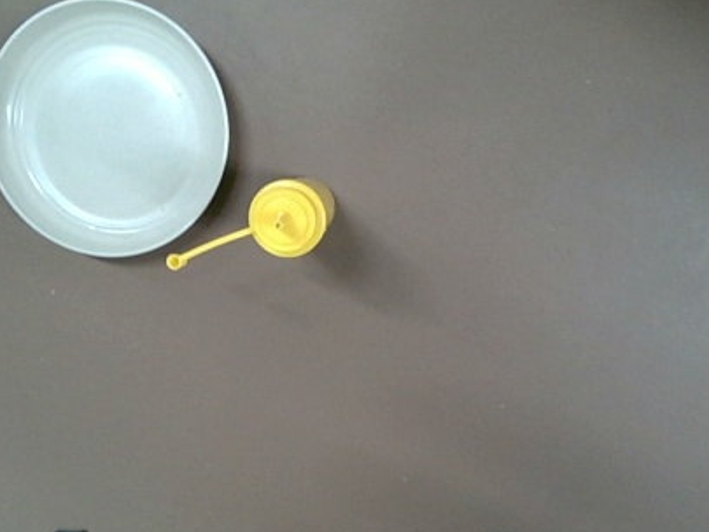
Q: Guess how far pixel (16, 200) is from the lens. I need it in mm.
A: 541 mm
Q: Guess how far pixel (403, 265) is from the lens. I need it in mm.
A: 558 mm
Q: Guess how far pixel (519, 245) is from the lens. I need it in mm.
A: 553 mm
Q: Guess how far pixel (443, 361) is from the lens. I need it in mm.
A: 568 mm
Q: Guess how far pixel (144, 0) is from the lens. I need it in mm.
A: 541 mm
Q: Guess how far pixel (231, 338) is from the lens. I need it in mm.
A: 573 mm
